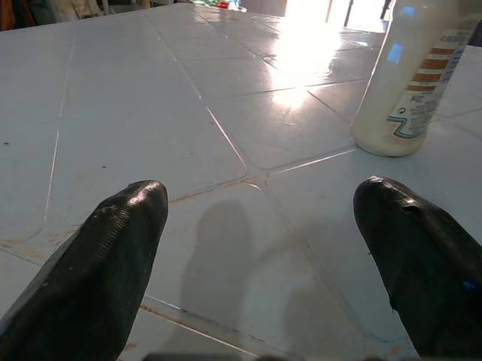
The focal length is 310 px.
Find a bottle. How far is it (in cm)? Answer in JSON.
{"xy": [410, 71], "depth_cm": 19.1}
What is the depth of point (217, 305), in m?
0.123
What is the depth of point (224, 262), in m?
0.139
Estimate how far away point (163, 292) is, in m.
0.125
